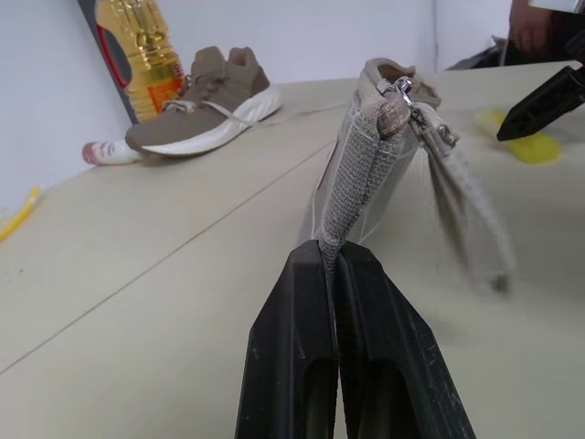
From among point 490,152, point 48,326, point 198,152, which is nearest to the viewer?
point 48,326

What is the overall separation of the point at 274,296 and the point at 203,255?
0.21 m

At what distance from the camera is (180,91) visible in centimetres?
53.5

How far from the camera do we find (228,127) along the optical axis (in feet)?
1.63

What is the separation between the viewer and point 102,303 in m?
0.25

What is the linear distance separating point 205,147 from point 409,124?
0.43 m

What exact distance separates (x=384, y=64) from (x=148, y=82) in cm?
53.0

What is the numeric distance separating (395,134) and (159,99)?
541 millimetres

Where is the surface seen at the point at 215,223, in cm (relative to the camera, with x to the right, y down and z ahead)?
(-6.6, 0.3, 31.2)

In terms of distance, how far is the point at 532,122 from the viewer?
285 mm

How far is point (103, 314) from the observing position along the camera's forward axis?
0.24 metres

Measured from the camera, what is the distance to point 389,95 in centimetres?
7.4

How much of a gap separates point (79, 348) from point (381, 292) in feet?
0.70

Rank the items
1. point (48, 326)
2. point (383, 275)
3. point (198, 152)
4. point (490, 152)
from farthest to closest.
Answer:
point (198, 152) > point (490, 152) > point (48, 326) > point (383, 275)

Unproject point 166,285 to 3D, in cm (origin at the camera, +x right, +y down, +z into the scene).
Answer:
(-8.6, 4.5, 24.9)

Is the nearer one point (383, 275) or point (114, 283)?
point (383, 275)

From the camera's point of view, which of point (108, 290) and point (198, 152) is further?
point (198, 152)

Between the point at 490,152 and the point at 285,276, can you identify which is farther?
the point at 490,152

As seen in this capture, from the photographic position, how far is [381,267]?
74mm

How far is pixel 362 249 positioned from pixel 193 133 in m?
0.43

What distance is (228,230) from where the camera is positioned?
0.29 metres

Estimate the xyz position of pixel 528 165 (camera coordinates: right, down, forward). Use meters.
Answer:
(0.181, -0.042, 0.276)

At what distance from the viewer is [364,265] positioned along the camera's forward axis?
0.243 feet
